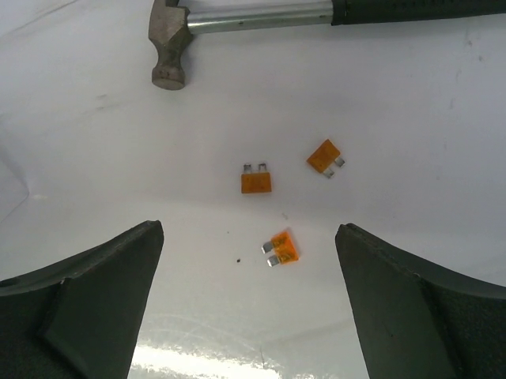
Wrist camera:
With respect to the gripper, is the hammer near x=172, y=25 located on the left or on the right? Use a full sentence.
To grasp the hammer near x=172, y=25, the jaws have to slide left.
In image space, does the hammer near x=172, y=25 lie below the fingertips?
No.
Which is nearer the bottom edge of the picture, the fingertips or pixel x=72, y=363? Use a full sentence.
Pixel x=72, y=363 is closer to the bottom edge than the fingertips.
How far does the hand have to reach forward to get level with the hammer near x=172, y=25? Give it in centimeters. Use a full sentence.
For the fingertips to be even with the hammer near x=172, y=25, the arm must advance 11.2 centimetres.
